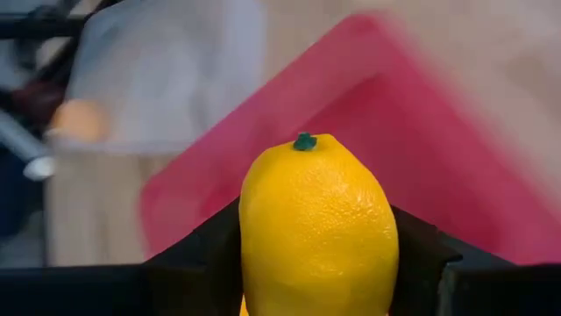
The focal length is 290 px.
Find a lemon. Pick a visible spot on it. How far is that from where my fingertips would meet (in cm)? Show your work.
Where the fingertips would meet: pixel (313, 207), depth ≈ 10.9 cm
Lemon: pixel (320, 253), depth ≈ 6.8 cm
Ahead = object depth - fingertip depth = 6.8 - 10.9 = -4.1 cm
Right of the fingertips ≈ -0.2 cm
Down from the fingertips ≈ 0.4 cm
Straight-line distance = √(ahead² + right² + down²) = √((-4.1)² + (-0.2)² + 0.4²) = 4.1 cm
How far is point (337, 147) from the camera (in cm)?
8.5
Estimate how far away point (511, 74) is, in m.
0.198
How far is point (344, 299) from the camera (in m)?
0.067
